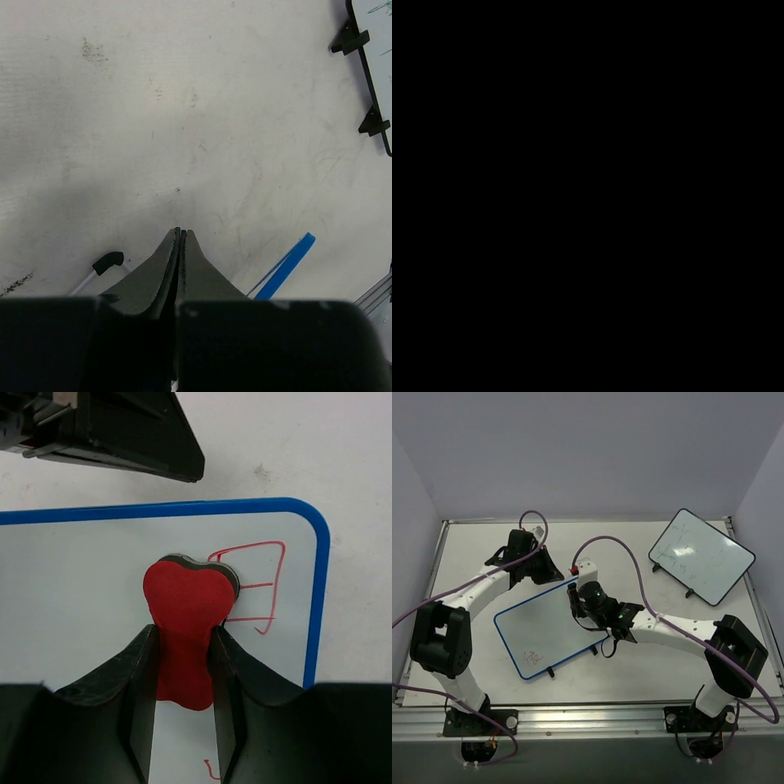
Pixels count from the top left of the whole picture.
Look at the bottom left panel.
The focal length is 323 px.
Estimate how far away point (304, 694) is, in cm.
3.5
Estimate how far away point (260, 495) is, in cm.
30.0
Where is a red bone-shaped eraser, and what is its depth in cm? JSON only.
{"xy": [185, 596], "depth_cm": 13.1}
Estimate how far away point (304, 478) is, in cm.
30.1
